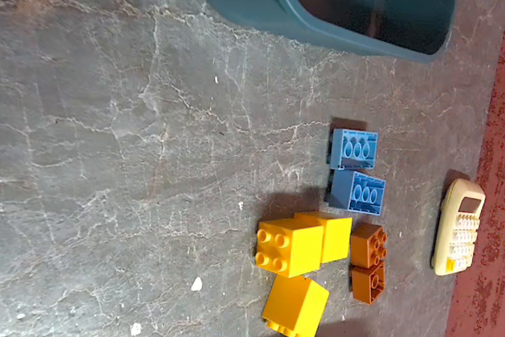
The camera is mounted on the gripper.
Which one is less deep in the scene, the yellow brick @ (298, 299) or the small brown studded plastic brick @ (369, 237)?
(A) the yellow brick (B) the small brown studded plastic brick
A
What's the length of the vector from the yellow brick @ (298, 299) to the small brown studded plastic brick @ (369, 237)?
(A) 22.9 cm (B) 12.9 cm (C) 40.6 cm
B
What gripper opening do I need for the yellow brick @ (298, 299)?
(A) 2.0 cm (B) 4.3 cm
B
